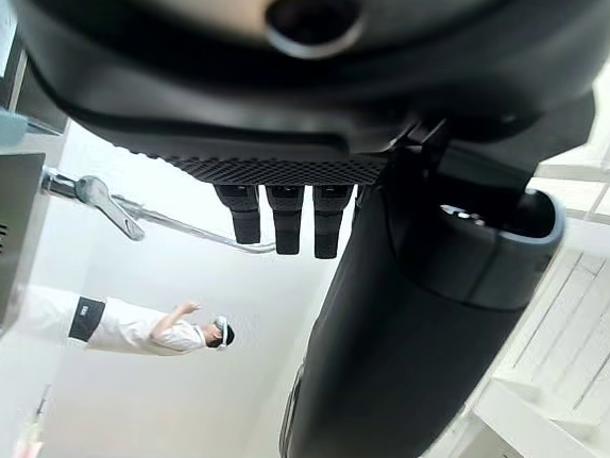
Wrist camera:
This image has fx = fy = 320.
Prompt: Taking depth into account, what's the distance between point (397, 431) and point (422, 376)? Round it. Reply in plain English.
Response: Just about 2cm.

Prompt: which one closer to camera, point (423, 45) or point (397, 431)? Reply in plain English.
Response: Point (423, 45), by the look of it.

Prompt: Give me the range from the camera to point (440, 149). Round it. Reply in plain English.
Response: That's 6cm.

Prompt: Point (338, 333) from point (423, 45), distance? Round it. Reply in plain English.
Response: About 6cm.

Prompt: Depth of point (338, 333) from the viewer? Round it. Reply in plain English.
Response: Point (338, 333) sits about 8cm away.

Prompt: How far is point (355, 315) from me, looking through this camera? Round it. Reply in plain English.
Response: Roughly 7cm from the viewpoint.

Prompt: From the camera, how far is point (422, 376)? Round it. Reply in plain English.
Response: I'd say 7cm.

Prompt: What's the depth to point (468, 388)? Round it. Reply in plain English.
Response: 7cm or so.

